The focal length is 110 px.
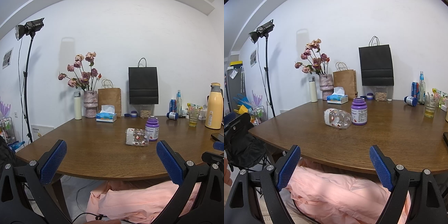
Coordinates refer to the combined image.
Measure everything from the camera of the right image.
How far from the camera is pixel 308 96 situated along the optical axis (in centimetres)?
118.0

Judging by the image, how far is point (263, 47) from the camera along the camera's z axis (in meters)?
1.28

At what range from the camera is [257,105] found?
5.799ft

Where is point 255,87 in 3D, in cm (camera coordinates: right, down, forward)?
(-164.8, -52.2, 166.3)

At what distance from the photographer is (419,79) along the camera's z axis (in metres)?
0.66

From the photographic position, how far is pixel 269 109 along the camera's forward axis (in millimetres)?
1606

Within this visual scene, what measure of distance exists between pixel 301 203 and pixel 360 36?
1113 millimetres

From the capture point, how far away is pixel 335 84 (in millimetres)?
949

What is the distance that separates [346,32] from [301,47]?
548mm

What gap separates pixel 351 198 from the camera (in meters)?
0.16

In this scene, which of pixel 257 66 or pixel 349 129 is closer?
pixel 349 129

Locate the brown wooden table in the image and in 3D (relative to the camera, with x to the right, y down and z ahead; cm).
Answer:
[388, 138], at (16.1, 7.8, 28.8)

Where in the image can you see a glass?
(429, 107)

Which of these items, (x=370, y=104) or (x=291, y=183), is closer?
(x=291, y=183)

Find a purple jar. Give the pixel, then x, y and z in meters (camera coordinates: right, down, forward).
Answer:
(359,111), at (0.085, -0.003, 0.379)

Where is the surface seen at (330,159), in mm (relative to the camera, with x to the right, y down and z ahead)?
(-13, 111, 231)

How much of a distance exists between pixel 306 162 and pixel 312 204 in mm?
209

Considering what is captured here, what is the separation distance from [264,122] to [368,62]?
82.1 cm

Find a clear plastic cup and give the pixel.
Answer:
(337, 119)

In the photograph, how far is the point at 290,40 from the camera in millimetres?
1043

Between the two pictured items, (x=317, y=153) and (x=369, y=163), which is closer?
(x=369, y=163)
